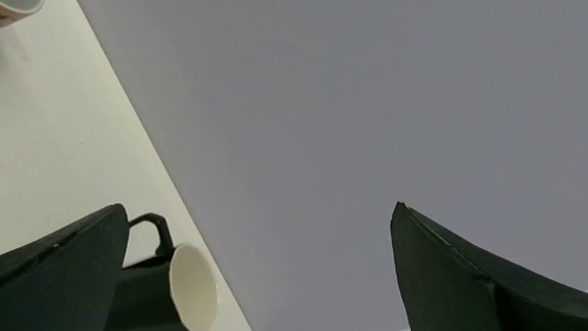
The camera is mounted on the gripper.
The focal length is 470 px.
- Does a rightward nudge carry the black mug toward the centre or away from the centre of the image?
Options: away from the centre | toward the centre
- toward the centre
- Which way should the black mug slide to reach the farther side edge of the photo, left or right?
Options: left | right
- right
